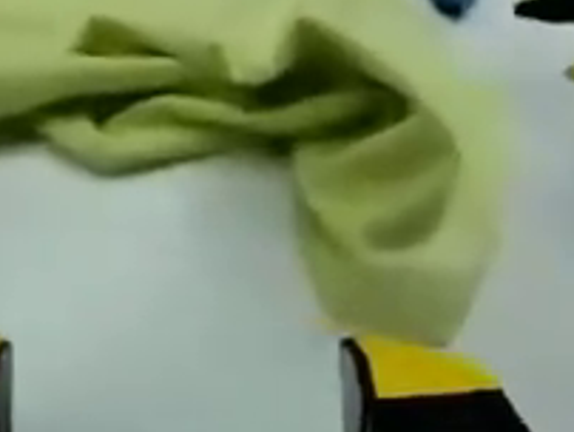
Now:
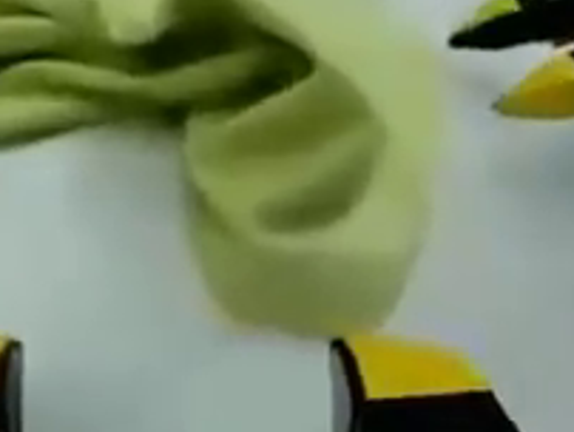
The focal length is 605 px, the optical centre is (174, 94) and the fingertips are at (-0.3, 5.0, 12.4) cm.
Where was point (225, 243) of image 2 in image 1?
[336, 260]
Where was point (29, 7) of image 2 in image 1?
[156, 48]
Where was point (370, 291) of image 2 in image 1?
[443, 304]
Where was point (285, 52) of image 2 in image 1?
[383, 94]
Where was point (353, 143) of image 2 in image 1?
[441, 171]
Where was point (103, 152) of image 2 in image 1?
[226, 178]
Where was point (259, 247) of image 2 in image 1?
[365, 263]
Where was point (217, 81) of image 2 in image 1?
[317, 117]
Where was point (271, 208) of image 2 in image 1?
[375, 229]
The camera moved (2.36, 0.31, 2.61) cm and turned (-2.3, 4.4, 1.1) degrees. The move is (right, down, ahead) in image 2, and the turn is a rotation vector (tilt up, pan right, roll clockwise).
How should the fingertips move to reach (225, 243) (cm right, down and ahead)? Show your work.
In image 1: (336, 260)
Lens distortion: too large to triangulate
Depth ≈ 16.5 cm
Right of the camera = (x - centre x) · depth / focal length = (225 - 174) · 16.5 / 605 = 1.4 cm
Down from the camera = (y - centre y) · depth / focal length = (243 - 94) · 16.5 / 605 = 4.1 cm
From the fingertips = (right, down, depth) - fingertips = (1.4, 4.1, 16.5) - (-0.3, 5.0, 12.4) = (1.7, -0.9, 4.1) cm
Between the fingers? no
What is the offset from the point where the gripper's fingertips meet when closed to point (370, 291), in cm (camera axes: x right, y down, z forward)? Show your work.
In image 1: (443, 304)
Lens distortion: too large to triangulate
Depth ≈ 17.5 cm
Right of the camera ≈ 6.1 cm
Down from the camera ≈ 6.1 cm
From the fingertips = (right, down, depth) - fingertips = (6.1, 6.1, 17.5) - (-0.3, 5.0, 12.4) = (6.4, 1.1, 5.1) cm
Between the fingers? no
